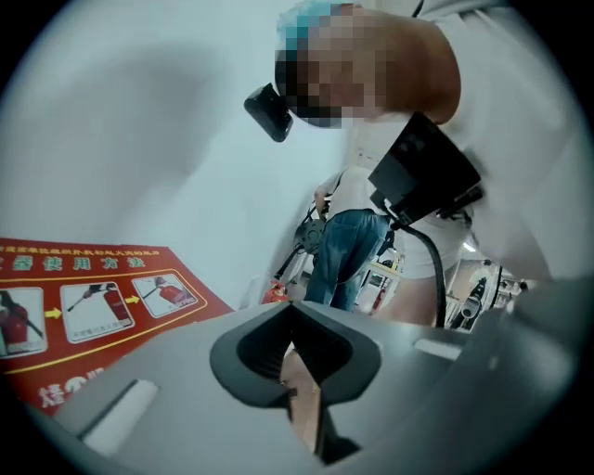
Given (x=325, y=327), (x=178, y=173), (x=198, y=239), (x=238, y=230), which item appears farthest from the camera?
(x=238, y=230)

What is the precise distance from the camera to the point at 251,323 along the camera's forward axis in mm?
71

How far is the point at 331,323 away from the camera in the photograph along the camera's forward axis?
0.07 m

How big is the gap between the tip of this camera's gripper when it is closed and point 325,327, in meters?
0.04

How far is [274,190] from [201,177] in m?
0.31

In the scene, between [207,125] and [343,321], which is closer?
[343,321]

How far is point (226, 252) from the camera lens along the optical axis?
1.405 ft

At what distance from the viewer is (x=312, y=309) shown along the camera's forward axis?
8.9 cm

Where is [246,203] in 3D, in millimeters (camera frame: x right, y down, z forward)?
(-163, -106, 420)

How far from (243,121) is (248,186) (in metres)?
0.18

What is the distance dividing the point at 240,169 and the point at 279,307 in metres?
0.37

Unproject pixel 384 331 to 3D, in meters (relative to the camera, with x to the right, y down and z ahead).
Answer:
(0.045, 0.049, 0.058)

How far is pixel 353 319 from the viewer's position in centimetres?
7.3

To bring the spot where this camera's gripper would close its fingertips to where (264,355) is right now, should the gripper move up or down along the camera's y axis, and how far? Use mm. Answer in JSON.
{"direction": "down", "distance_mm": 21}

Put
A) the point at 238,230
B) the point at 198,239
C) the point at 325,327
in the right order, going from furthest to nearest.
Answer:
the point at 238,230, the point at 198,239, the point at 325,327

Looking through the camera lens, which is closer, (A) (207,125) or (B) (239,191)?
(A) (207,125)

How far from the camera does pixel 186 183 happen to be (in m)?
0.23

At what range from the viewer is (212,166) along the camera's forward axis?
0.861 feet

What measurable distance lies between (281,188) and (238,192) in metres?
0.24

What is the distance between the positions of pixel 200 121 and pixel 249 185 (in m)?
0.22

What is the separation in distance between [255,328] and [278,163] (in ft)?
1.74

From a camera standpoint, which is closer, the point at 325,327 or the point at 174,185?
the point at 325,327

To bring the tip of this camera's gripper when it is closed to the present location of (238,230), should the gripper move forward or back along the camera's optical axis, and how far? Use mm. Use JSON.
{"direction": "forward", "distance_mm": 326}

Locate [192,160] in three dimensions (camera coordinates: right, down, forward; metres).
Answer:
(-0.207, -0.150, 0.217)

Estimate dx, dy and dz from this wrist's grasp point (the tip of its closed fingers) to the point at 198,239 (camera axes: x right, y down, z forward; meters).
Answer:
(-0.256, -0.047, 0.195)

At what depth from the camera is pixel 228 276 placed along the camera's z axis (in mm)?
482

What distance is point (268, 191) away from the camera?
50.2cm
